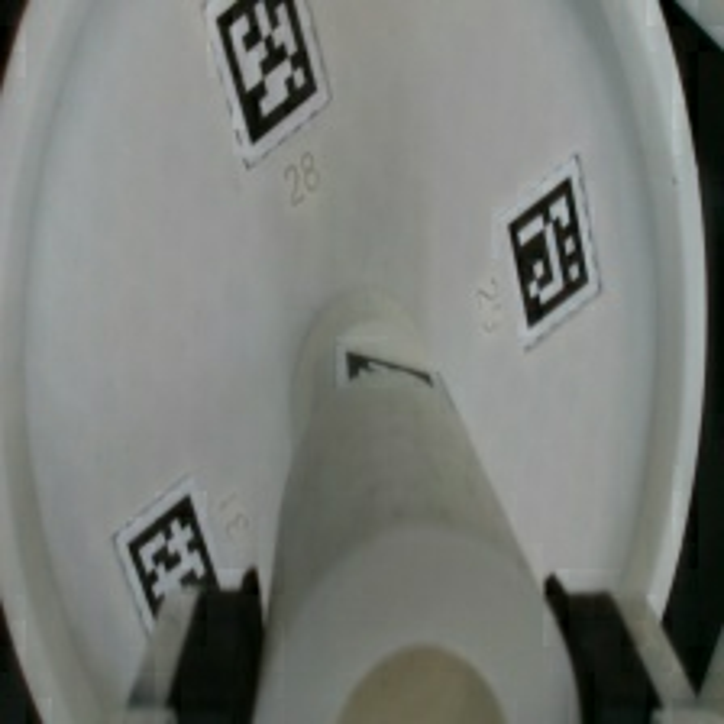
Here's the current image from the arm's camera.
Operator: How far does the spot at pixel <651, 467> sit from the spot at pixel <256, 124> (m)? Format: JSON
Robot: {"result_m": 0.138}
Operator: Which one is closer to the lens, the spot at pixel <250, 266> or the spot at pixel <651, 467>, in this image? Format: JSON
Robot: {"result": "spot at pixel <250, 266>"}
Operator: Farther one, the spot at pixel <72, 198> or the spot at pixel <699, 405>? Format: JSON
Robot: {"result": "spot at pixel <699, 405>"}
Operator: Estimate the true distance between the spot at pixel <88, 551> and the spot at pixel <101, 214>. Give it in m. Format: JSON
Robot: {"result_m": 0.056}
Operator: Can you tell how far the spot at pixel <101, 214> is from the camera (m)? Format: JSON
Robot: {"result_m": 0.138}
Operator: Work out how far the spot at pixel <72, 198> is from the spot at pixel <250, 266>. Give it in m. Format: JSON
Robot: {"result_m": 0.047}
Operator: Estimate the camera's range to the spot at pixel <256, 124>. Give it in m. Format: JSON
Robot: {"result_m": 0.139}
